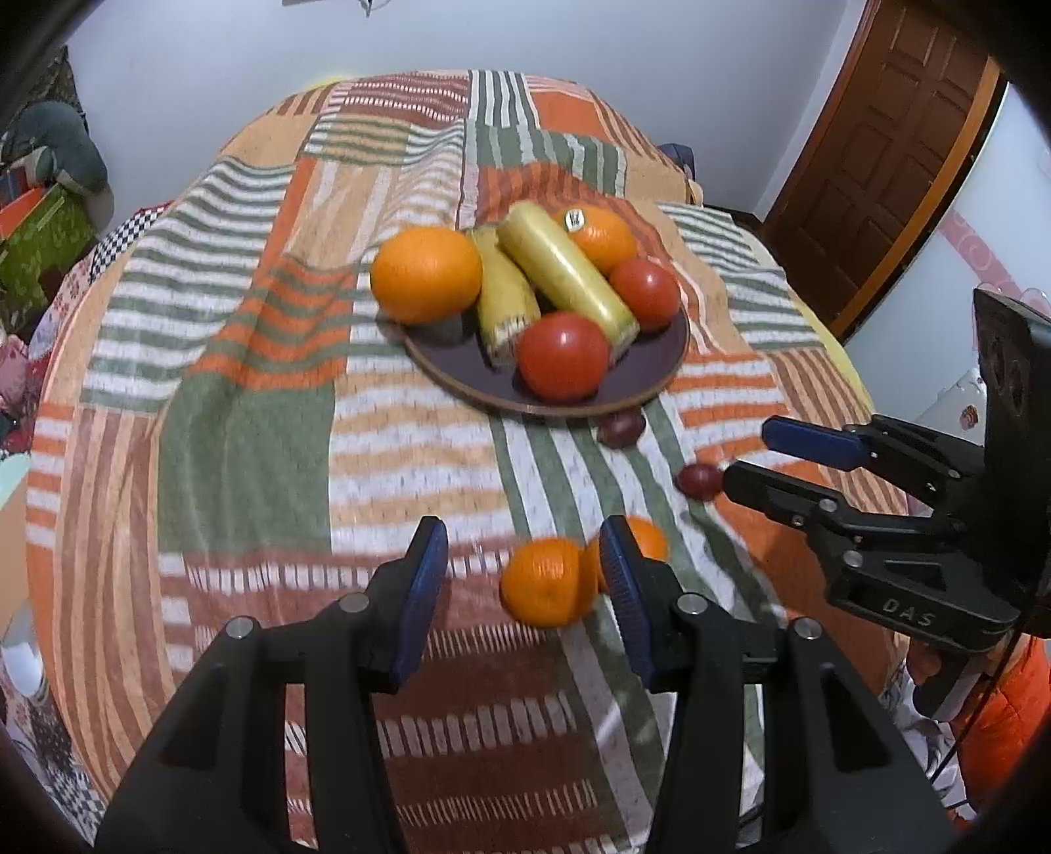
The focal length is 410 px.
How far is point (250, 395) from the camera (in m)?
0.190
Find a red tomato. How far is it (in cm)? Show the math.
Pixel: (563, 354)
Endpoints: (519, 371), (608, 342)
Span in the image = √((608 - 519)² + (371 - 342)²) = 94 px
Actual span ≈ 4.6 cm
Distance from the camera = focal length × actual span / span in the image = 410 × 4.6 / 94 = 20.1 cm
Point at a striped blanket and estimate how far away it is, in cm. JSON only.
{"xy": [242, 440], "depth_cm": 17.1}
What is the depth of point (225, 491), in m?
0.153
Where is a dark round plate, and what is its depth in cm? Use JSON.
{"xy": [651, 360], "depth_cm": 23.9}
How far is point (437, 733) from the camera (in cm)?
11.6
